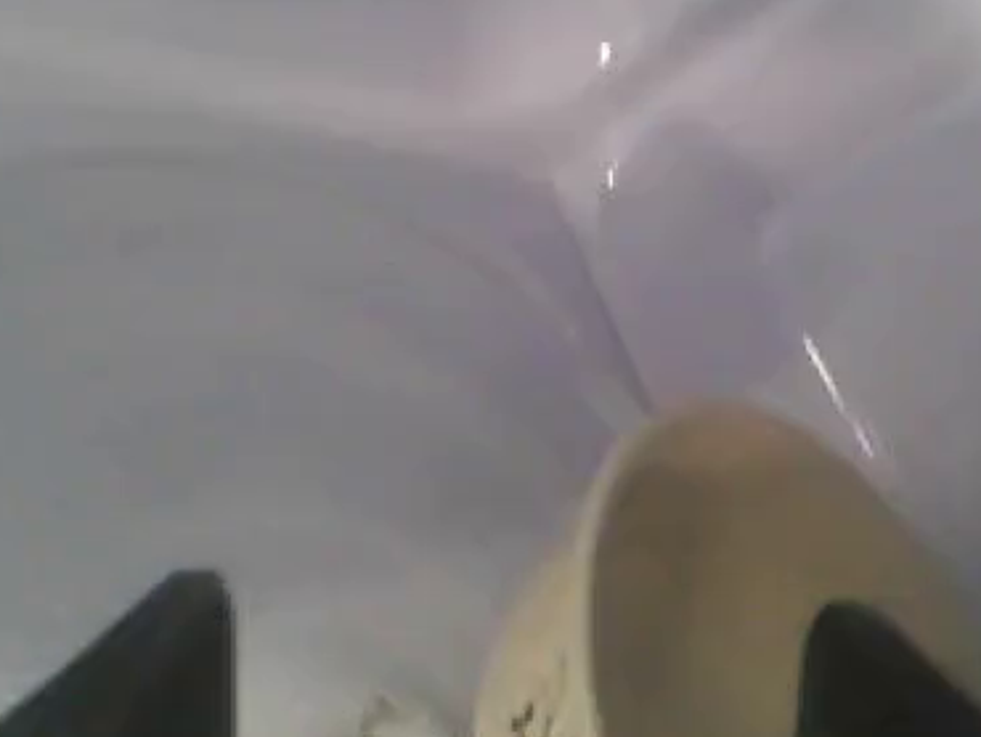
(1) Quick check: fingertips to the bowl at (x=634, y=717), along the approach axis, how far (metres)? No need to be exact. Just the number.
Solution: 0.10
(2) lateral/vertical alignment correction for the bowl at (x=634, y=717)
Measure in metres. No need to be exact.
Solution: 0.02 to the right, then 0.08 down
